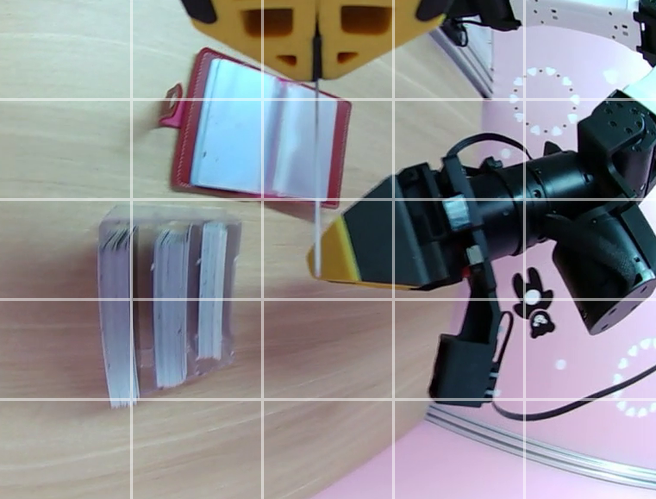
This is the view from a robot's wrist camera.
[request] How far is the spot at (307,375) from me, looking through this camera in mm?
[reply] The depth of the spot at (307,375) is 384 millimetres.
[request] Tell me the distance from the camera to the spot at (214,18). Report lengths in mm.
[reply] Looking through the camera, the spot at (214,18) is about 57 millimetres away.
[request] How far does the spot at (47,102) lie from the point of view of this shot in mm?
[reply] Along the camera's viewing axis, the spot at (47,102) is 152 millimetres out.
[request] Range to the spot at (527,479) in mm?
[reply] In camera coordinates, the spot at (527,479) has a depth of 509 millimetres.
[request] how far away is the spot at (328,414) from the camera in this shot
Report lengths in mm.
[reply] Looking through the camera, the spot at (328,414) is about 432 millimetres away.
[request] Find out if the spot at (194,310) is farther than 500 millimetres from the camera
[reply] No
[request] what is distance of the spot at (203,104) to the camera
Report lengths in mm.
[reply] Measured from the camera, the spot at (203,104) is 231 millimetres away.
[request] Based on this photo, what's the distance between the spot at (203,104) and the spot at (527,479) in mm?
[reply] Taking depth into account, the spot at (203,104) and the spot at (527,479) are 790 millimetres apart.
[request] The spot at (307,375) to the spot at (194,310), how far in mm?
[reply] Measured in 3D, the distance from the spot at (307,375) to the spot at (194,310) is 211 millimetres.
